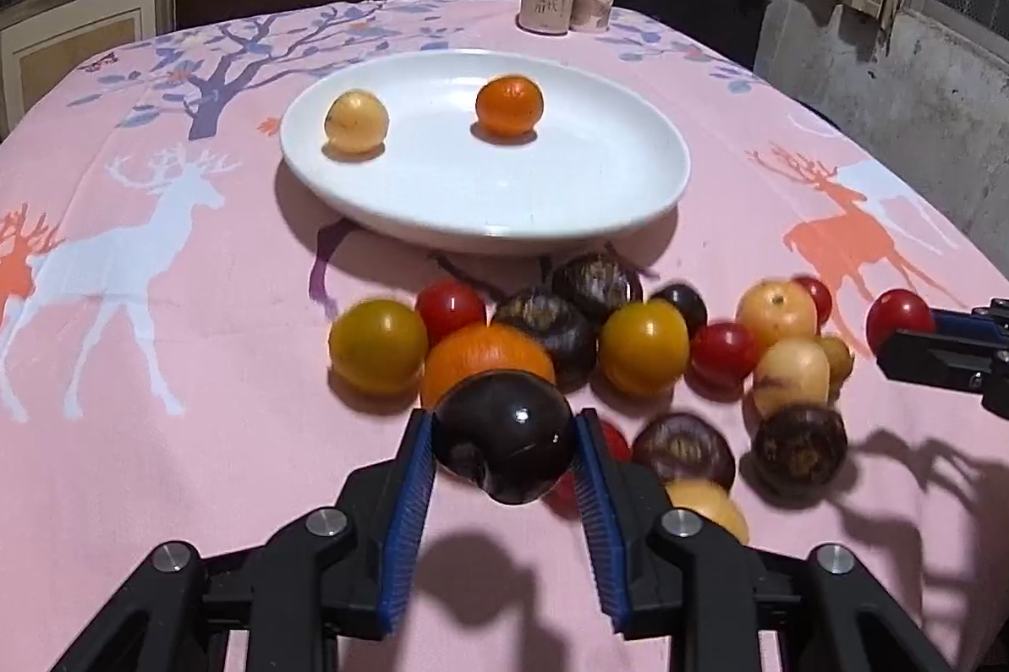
**Question:** What's smaller in real life, the pale yellow fruit located at (x=355, y=123) or the dark purple plum located at (x=506, y=447)?
**Answer:** The dark purple plum

**Question:** Which way does the dark purple plum located at (x=506, y=447) have to go in the picture to reach the pale yellow fruit located at (x=355, y=123)? Up or down?
**Answer:** Up

**Question:** Benchmarked against the dark purple plum located at (x=506, y=447), is the pale yellow fruit located at (x=355, y=123) farther or closer from the viewer's standpoint?
**Answer:** Farther

**Question:** Given the pale yellow fruit located at (x=355, y=123), is the white plate located at (x=594, y=198) left or right of it in the image?
**Answer:** Right

**Question:** To get the white plate located at (x=594, y=198) over to the dark purple plum located at (x=506, y=447), would it have to move closer to the camera or farther from the camera?
**Answer:** Closer

**Question:** If the dark purple plum located at (x=506, y=447) were slid to the white plate located at (x=594, y=198), which way would it move in the image, down or up?
**Answer:** Up

